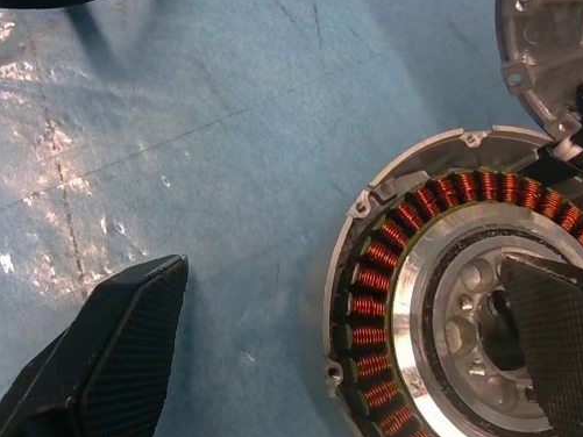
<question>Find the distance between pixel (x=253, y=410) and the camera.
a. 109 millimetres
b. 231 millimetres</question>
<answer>a</answer>
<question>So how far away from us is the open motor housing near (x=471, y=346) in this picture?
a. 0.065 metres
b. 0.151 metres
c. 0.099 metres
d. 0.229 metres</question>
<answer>c</answer>
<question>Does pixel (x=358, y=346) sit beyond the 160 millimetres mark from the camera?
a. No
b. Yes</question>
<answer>a</answer>
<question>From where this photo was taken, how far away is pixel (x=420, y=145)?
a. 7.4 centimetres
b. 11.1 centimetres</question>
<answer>b</answer>
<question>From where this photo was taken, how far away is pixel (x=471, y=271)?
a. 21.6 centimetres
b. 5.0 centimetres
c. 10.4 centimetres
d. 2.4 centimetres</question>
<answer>c</answer>
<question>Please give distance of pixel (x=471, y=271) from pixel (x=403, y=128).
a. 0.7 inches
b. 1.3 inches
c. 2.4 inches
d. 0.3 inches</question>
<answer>c</answer>
